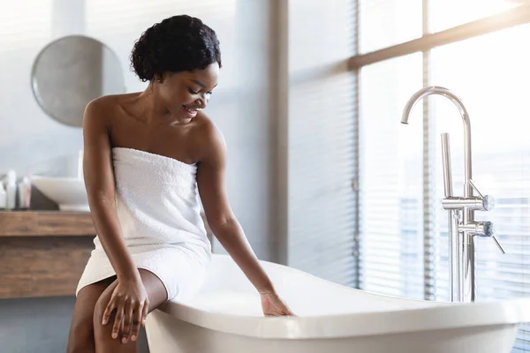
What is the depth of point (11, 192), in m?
3.10
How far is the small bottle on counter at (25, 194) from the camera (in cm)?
313.7
